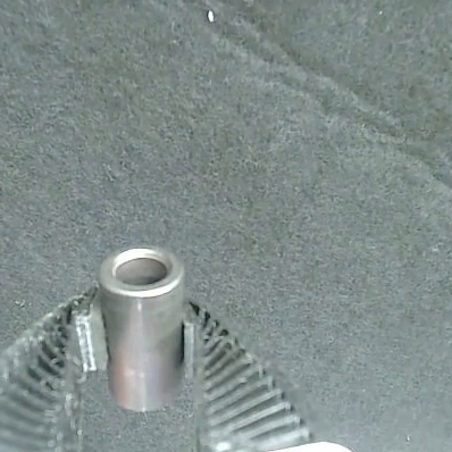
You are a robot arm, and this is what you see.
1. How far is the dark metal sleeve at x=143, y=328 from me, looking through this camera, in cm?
~11.6 cm
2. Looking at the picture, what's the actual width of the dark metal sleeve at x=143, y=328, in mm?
~18 mm
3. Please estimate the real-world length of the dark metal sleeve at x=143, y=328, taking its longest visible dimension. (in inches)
~1.6 in
